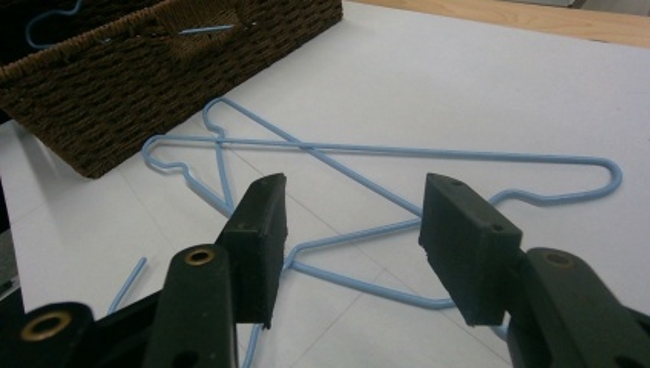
Query: How far would I have to move to get from the point at (x=221, y=281) to the point at (x=325, y=295) in a straight line in centimeters?
Result: 15.2
Query: From where this photo was taken, how far away is the point at (x=103, y=190) in centimeters?
Result: 32.4
Query: Tell me which of the point at (x=517, y=117) and the point at (x=325, y=295) is more distant from the lens.
Result: point at (x=517, y=117)
